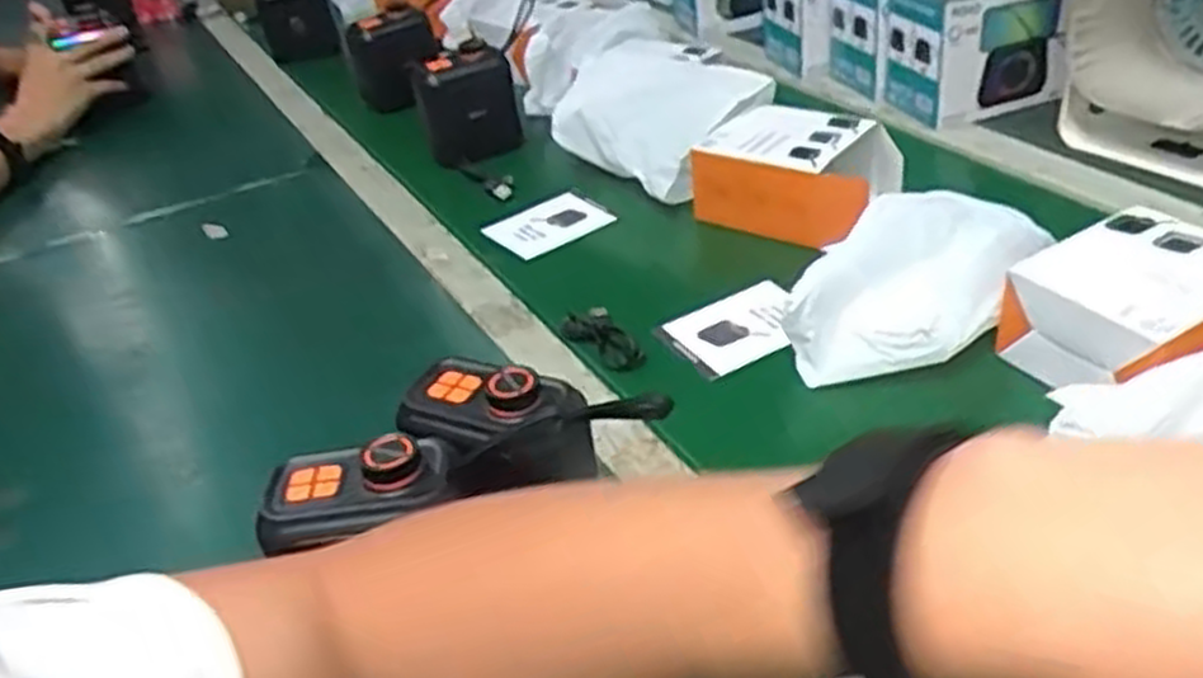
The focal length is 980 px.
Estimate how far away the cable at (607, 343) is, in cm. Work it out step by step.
Opposite edges: (570, 312), (642, 364)
Actual size ≈ 5.9 cm
Apparent size = √((642 - 570)² + (364 - 312)²) = 89 px
Distance = focal length · actual size / apparent size = 980 · 5.9 / 89 = 65.0 cm
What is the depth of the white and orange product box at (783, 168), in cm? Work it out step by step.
Opposite edges: (688, 157), (901, 187)
Actual size ≈ 16.5 cm
Apparent size = √((901 - 688)² + (187 - 157)²) = 215 px
Distance = focal length · actual size / apparent size = 980 · 16.5 / 215 = 75.2 cm
